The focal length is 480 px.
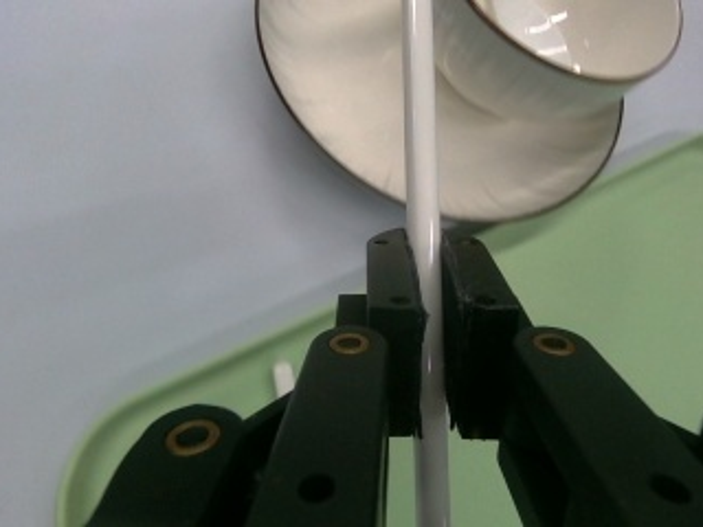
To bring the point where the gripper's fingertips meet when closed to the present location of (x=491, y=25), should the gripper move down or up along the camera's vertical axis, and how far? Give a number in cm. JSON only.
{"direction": "up", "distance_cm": 8.7}

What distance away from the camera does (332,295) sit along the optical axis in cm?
20.4

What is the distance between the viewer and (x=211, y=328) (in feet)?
0.626

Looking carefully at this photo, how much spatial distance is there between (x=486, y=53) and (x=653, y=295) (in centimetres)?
15.5

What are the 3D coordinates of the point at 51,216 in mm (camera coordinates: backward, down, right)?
(-189, -18, -116)

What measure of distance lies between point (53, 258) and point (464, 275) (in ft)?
0.543

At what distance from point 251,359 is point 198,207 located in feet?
0.222

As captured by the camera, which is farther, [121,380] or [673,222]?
[673,222]

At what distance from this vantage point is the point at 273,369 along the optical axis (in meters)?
0.186

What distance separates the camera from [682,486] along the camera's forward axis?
0.048 meters

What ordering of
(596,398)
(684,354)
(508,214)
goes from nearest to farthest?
(596,398) < (508,214) < (684,354)

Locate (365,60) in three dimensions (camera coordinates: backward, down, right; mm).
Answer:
(-236, -101, 7)

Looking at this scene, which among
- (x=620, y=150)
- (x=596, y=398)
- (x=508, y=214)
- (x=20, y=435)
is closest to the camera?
(x=596, y=398)

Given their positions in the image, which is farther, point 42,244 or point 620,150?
point 620,150

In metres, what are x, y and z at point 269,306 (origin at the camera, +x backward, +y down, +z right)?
(-0.198, 0.018, -0.033)

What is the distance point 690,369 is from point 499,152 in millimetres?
146

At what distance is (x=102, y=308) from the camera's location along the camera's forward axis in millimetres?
185

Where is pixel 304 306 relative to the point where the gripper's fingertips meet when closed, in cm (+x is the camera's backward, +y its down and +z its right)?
(-8.9, 1.6, -3.5)

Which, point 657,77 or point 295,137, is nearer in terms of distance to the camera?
point 295,137

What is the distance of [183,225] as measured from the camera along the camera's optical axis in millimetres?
199

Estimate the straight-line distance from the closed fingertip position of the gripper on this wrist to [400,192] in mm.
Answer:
94

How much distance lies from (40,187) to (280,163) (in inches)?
3.71

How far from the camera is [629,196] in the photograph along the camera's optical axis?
0.823 feet

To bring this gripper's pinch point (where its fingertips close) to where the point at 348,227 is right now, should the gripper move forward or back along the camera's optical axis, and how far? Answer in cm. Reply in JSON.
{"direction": "forward", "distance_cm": 10.2}

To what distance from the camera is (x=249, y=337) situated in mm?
193

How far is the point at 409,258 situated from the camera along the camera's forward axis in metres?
0.096

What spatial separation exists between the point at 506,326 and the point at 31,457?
17.1 cm
